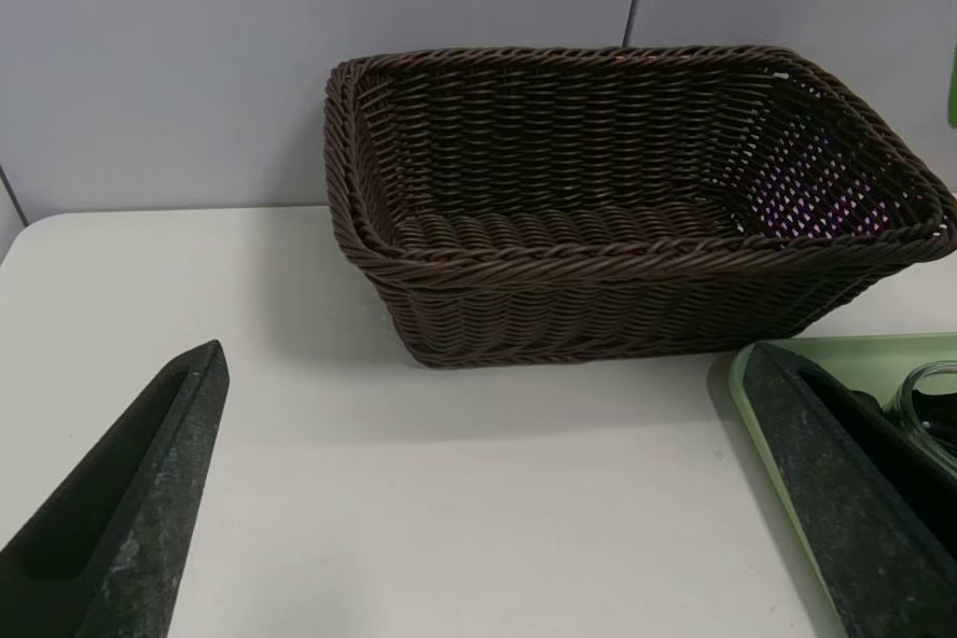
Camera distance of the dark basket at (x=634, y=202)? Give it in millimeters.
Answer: approximately 477 mm
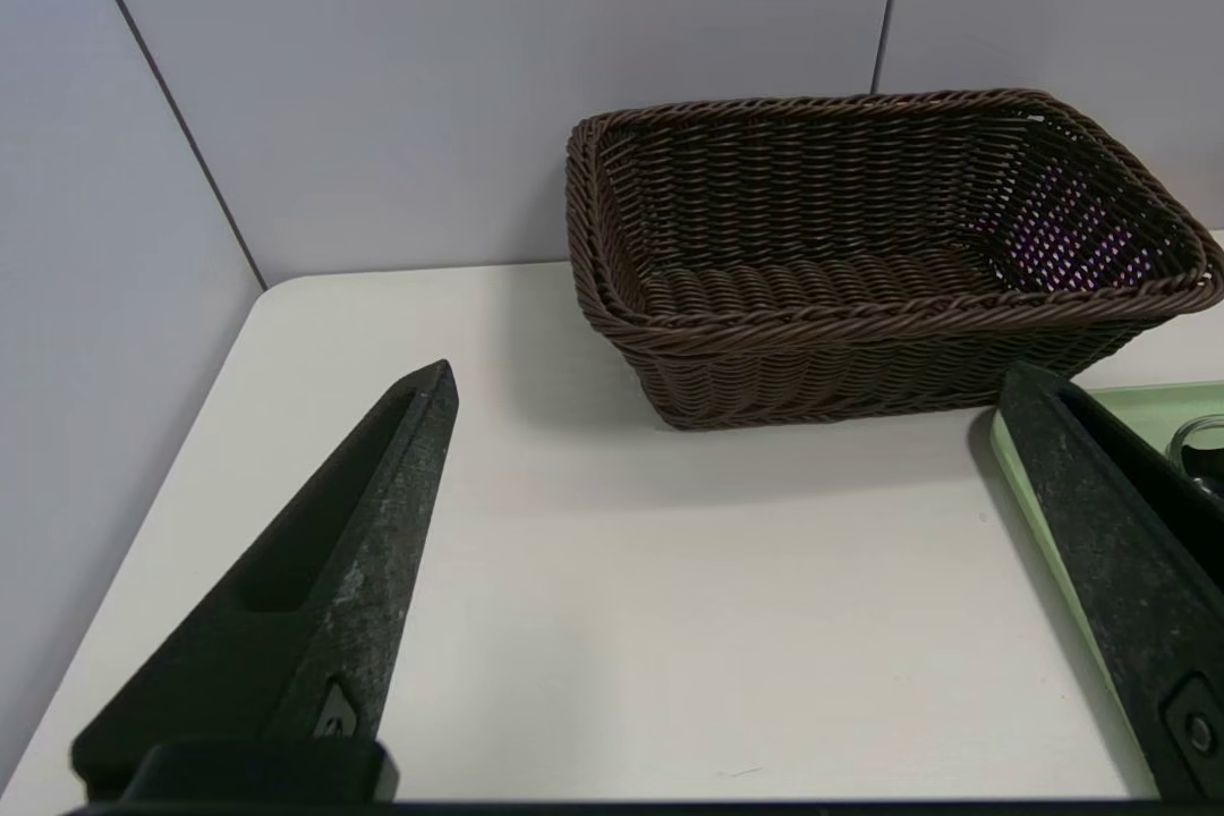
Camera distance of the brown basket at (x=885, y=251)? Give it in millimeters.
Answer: approximately 486 mm
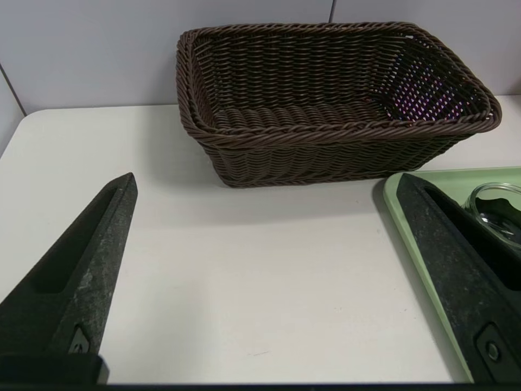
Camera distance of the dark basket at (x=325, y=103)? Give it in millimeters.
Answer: approximately 472 mm
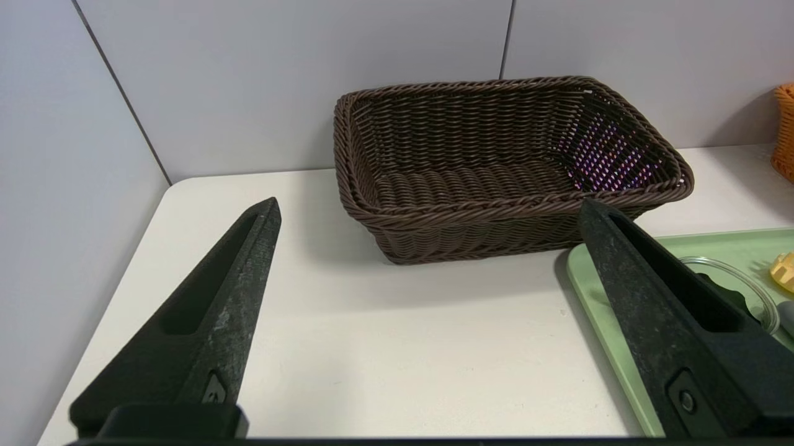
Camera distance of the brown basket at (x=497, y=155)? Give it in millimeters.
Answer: approximately 485 mm
